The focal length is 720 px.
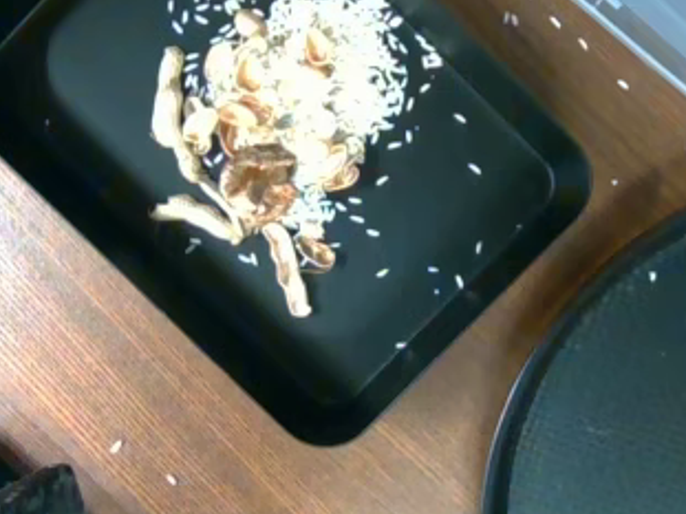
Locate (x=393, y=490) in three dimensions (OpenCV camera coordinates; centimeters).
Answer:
(2.7, 12.2, 37.4)

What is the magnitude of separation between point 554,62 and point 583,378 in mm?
161

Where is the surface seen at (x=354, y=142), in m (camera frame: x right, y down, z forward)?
(0.007, -0.057, 0.361)

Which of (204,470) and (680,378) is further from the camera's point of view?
(204,470)

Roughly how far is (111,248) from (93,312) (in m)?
0.037

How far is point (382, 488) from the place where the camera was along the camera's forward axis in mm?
374

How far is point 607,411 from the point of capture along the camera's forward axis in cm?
35.6

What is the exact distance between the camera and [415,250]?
0.363 metres

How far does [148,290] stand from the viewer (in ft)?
1.201

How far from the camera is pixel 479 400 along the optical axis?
0.365m

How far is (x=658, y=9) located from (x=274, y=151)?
8.00 inches

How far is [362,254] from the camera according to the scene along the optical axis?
0.366m

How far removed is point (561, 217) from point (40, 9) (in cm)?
27.8

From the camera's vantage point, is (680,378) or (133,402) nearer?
(680,378)

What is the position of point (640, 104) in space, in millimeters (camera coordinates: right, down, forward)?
(151, -77, 346)

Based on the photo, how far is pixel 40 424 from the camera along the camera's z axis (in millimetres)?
392

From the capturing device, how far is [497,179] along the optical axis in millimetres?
356

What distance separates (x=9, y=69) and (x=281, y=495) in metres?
0.256

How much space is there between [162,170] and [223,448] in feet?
0.478

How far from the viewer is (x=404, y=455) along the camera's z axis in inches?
14.63
